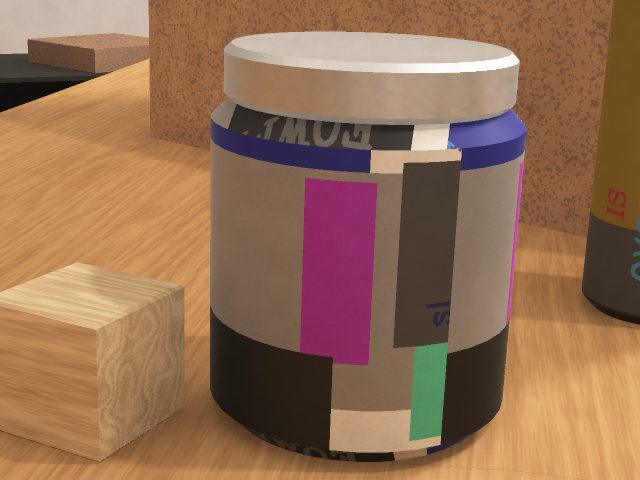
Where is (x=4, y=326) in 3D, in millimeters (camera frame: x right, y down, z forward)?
(-84, 23, 279)

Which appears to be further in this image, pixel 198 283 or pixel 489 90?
pixel 198 283

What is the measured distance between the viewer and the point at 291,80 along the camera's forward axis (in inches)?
10.05

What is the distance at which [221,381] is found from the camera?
0.293m

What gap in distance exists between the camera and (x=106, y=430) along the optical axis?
0.275 m

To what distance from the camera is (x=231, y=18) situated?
2.048 feet

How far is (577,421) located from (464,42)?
0.379 feet

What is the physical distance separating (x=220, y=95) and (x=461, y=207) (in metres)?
0.402

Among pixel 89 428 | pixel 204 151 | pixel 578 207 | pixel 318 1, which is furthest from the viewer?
pixel 204 151

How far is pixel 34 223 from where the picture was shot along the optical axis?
1.607 ft

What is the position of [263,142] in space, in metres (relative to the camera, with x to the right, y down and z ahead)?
(-0.014, -0.024, 0.260)

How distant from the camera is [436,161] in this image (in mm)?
254

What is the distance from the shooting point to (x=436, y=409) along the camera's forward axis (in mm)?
275

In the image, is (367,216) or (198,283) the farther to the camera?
(198,283)

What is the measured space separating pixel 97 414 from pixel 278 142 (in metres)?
0.084

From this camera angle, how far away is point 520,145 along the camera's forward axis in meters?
0.276

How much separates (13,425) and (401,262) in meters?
0.116
